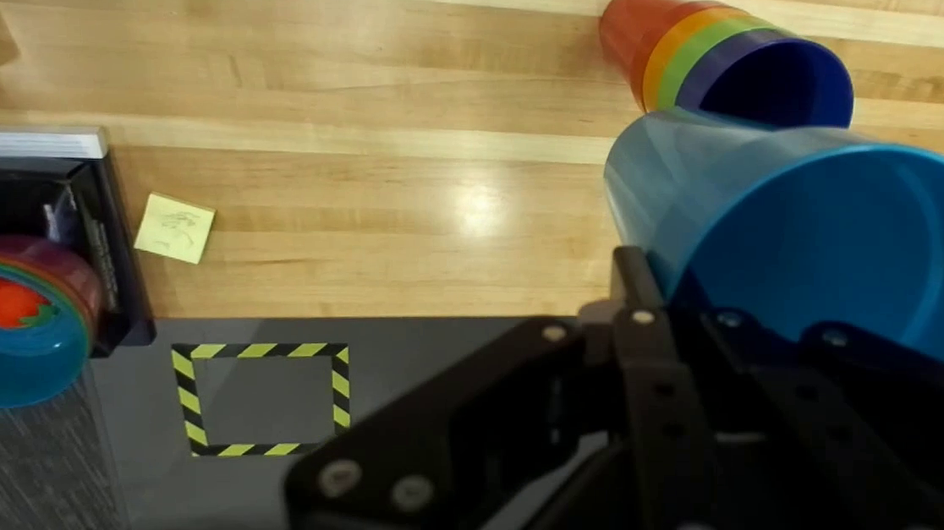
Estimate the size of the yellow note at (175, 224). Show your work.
Actual span ~ 5.0 cm
Opposite edges: (166, 256), (182, 202)
Apparent span = sqrt((182 - 166)**2 + (256 - 202)**2) = 56 px
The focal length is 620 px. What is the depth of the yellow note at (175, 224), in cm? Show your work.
Distance from the camera = focal length * actual span / apparent span = 620 * 5.0 / 56 = 55.4 cm
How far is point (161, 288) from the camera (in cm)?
56.5
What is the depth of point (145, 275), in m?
0.555
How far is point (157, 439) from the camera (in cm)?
187.2
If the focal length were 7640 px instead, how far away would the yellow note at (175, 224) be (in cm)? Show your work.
Distance from the camera = focal length * actual span / apparent span = 7640 * 5.0 / 56 = 682.1 cm
